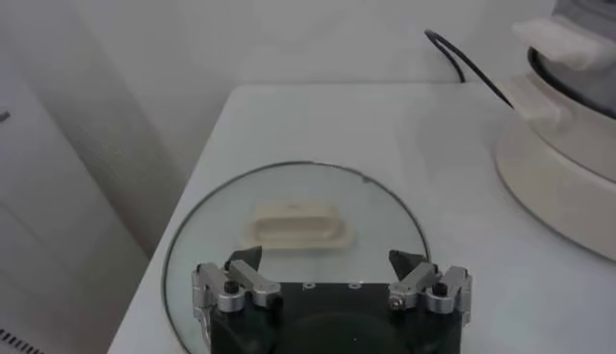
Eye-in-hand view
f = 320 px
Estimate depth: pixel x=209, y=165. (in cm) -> Roughly 46 cm.
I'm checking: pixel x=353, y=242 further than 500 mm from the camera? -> Nope.
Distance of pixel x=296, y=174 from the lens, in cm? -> Roughly 43 cm.
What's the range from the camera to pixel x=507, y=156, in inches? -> Roughly 16 in.
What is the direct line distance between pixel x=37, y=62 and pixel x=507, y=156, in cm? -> Roughly 83 cm.
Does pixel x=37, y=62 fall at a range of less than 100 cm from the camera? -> Yep.
